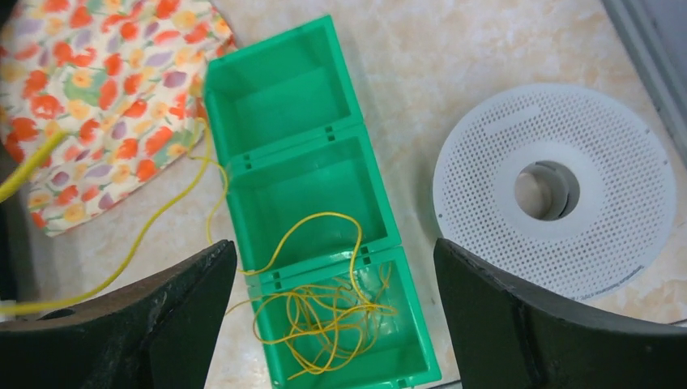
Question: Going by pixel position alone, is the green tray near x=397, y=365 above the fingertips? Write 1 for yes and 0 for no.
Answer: 0

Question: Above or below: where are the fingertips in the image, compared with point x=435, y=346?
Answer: above

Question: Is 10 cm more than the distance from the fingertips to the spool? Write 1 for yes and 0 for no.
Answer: 0

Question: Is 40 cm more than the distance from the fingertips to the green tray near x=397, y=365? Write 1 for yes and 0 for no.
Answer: 1

